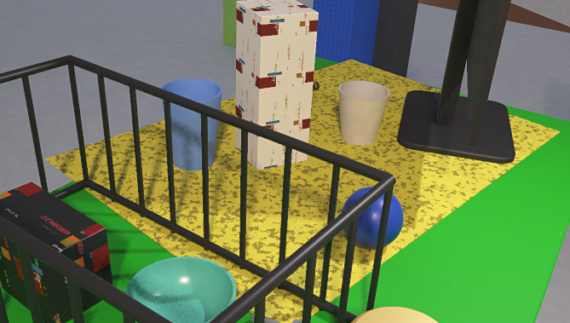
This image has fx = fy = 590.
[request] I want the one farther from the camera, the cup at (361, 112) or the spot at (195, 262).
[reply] cup at (361, 112)
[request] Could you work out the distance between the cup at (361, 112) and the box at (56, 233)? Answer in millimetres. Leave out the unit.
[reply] 450
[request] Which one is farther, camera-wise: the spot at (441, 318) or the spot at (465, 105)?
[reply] spot at (465, 105)
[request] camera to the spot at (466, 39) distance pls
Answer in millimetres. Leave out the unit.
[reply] 837
